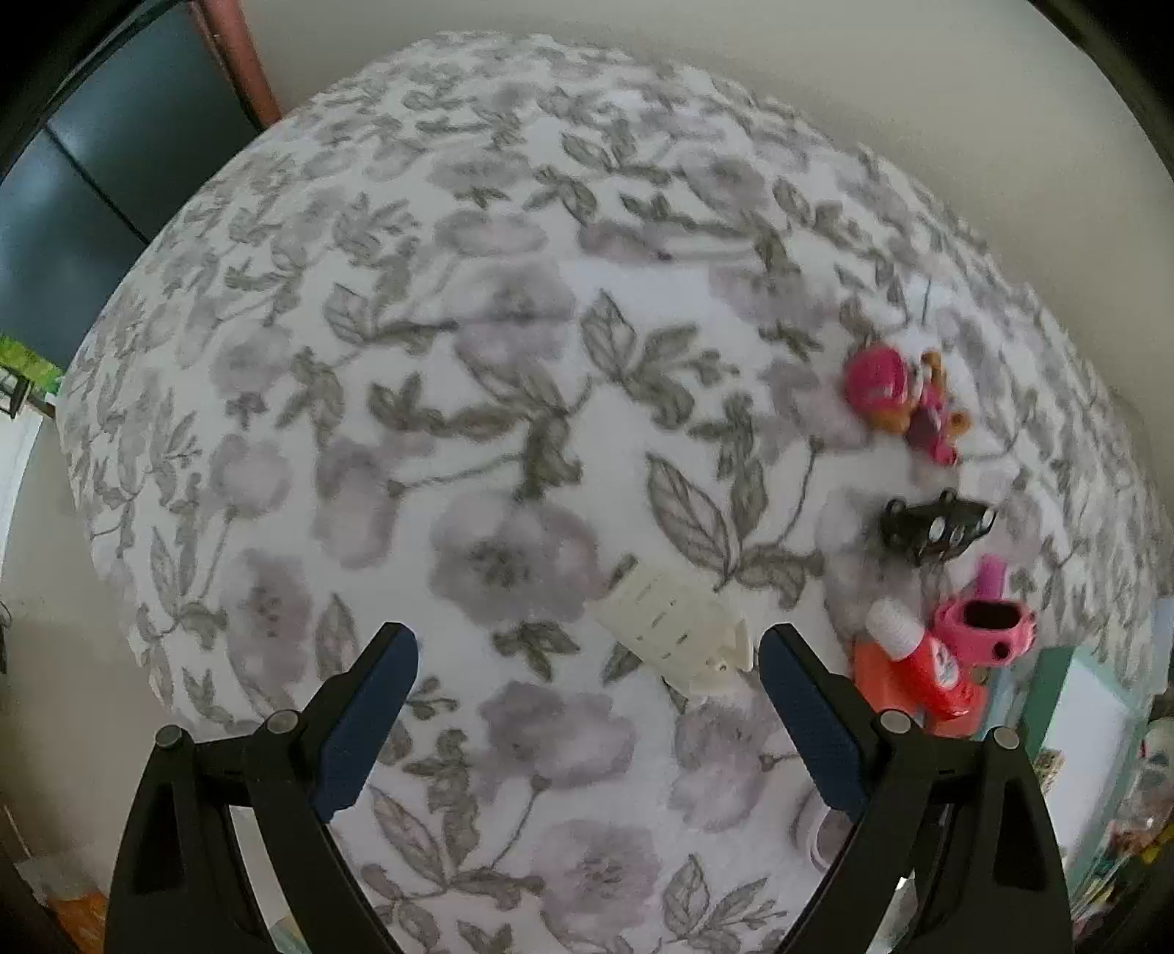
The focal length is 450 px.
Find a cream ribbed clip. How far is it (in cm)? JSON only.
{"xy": [679, 635], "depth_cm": 13.3}
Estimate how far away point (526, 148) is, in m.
0.243
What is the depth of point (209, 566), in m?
0.181
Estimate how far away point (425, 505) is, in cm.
18.7
